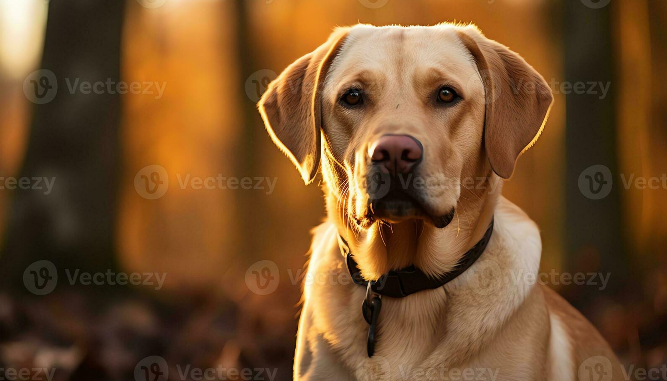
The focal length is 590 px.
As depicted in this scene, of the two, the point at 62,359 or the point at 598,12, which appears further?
the point at 598,12

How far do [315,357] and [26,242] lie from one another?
149 inches

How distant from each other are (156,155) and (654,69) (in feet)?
19.8

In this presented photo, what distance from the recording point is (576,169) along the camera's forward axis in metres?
5.78

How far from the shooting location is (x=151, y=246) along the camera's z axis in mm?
7867

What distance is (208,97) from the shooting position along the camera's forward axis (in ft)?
28.0

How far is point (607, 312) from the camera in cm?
543

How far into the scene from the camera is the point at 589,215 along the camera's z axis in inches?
228

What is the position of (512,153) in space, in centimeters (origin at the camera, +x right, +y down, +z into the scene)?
(84, -17, 275)

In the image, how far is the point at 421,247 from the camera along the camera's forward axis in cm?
282

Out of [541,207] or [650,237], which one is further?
[541,207]

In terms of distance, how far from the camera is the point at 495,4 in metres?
8.16

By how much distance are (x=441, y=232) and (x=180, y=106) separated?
6.56 m

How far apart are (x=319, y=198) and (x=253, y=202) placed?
882 millimetres

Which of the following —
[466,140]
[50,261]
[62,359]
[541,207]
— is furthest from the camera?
[541,207]

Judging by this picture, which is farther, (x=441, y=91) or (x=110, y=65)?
(x=110, y=65)

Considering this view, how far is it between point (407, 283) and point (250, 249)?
5.08 m

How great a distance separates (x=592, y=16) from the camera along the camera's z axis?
5657mm

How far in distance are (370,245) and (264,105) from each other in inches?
38.8

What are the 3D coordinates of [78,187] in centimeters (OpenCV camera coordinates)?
(-239, -3, 553)

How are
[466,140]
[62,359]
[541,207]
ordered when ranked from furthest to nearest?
[541,207] → [62,359] → [466,140]

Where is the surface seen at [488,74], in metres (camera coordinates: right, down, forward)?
(0.76, -0.57, 2.87)

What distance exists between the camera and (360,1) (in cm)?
868
